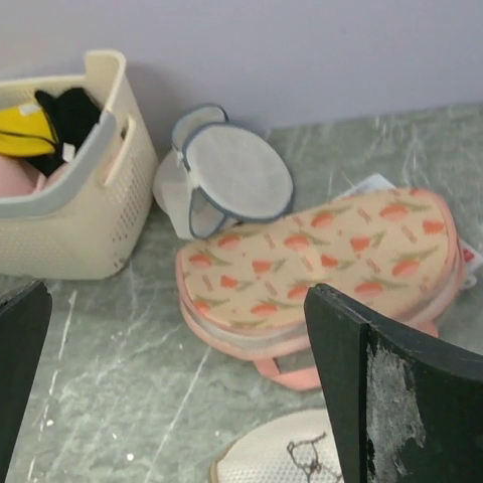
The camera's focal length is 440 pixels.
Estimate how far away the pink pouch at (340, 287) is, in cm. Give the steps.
True size ≈ 30.6 cm
Edge pixels: (191, 330), (465, 253)
Size in the image = √((465 − 191)² + (330 − 253)²) = 285 px
Distance = focal length × true size ÷ size in the image = 440 × 30.6 ÷ 285 = 47.2 cm
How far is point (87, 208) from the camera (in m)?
0.502
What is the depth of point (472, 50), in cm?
56.6
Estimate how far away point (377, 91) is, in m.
0.628
